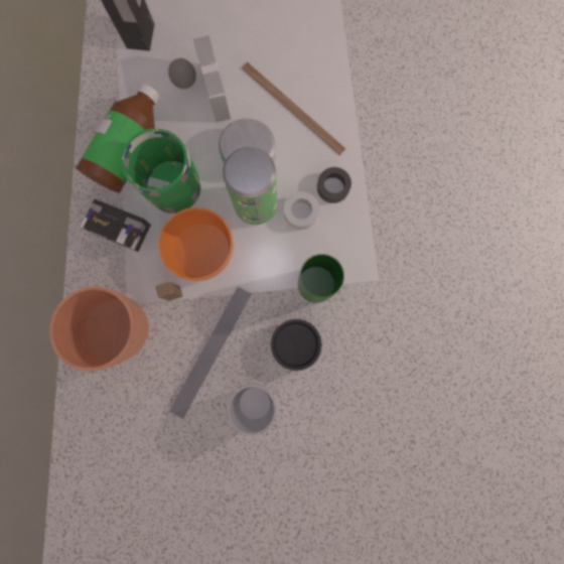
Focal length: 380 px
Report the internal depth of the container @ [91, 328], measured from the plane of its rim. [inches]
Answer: 3
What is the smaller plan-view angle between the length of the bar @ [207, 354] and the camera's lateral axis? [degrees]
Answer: 62
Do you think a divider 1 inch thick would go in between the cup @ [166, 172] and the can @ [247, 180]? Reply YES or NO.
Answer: YES
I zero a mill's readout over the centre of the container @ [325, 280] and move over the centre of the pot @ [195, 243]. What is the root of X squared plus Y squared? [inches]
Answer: 7
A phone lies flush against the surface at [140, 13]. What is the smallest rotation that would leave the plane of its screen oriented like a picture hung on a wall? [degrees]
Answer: 0
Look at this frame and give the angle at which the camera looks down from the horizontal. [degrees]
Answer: 82
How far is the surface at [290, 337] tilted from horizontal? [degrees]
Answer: 0
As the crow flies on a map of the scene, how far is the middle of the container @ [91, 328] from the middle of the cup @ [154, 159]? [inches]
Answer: 9
